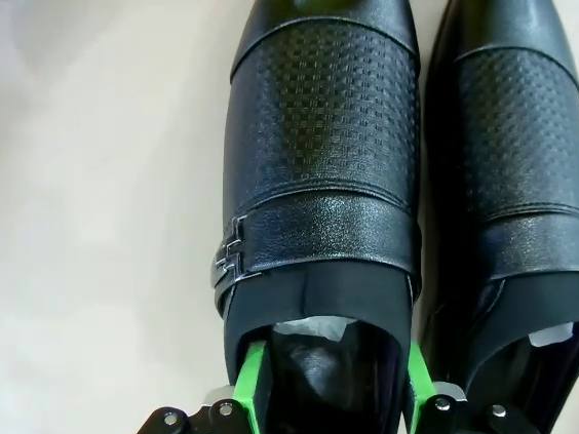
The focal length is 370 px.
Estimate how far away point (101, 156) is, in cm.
18.4
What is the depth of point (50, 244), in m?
0.20
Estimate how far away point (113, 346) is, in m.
0.22
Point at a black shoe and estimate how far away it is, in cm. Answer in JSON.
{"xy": [315, 272], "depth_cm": 11.1}
